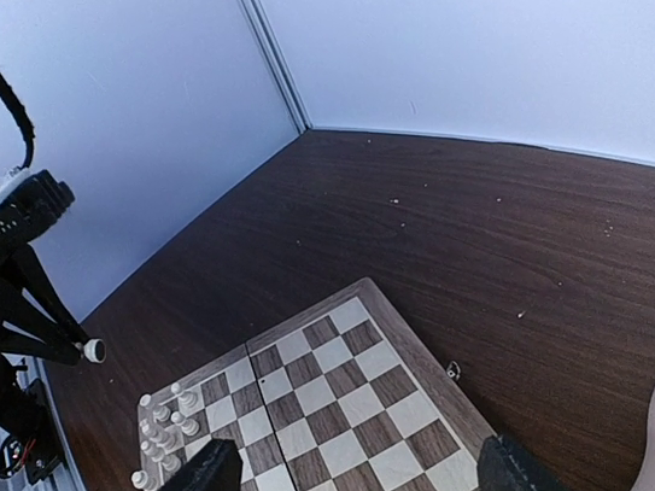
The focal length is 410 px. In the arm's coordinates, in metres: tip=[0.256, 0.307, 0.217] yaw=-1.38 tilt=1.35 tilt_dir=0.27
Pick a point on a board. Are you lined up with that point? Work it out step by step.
Board: at (356, 436)
Going straight down, the gripper lands: below the image
Error right in the image ≈ -0.063 m
Error up in the image ≈ 0.100 m
Image right, in the arm's axes = (cos(yaw), sin(yaw)) = (cos(-1.38), sin(-1.38)) = (0.190, -0.982)
Image up, in the arm's axes = (-sin(yaw), cos(yaw)) = (0.982, 0.190)
Move = error right × image right + error up × image up = -0.063 × (0.190, -0.982) + 0.100 × (0.982, 0.190) = (0.086, 0.081) m
New position = tip + move = (0.256, 0.307) + (0.086, 0.081) = (0.342, 0.388) m
Distance to move = √(0.086² + 0.081²) = 0.118 m
Lined up (within 0.02 m)? 0.118 ≥ 0.02, so no
